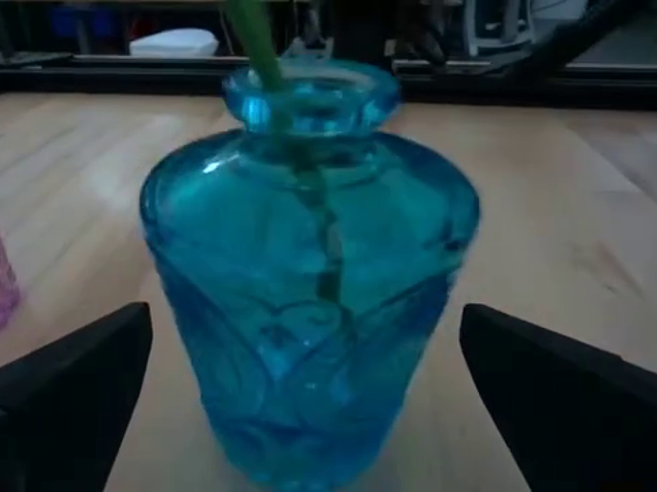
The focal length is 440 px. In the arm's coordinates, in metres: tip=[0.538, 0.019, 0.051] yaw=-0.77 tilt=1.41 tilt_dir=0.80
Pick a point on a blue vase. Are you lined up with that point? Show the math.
Blue vase: at (305, 275)
Spot straight below the gripper: (309, 437)
Gap right in the picture ≈ -0.004 m
Gap up in the picture ≈ -0.026 m (as if seen from straight overhead; perspective puts the point's pixel above the landing spot)
Picture right, in the arm's axes = (cos(yaw), sin(yaw)) = (cos(-0.77), sin(-0.77)) = (0.718, -0.696)
Picture up, in the arm's axes = (-sin(yaw), cos(yaw)) = (0.696, 0.718)
Move = gap right × picture right + gap up × picture up = -0.004 × (0.718, -0.696) + (-0.026) × (0.696, 0.718) = (-0.021, -0.016) m
Goal = tip + move = (0.538, 0.019) + (-0.021, -0.016) = (0.517, 0.003) m
Length of the move = √((-0.021)² + (-0.016)²) = 0.026 m
Lined up (within 0.02 m)? 0.026 ≥ 0.02, so no
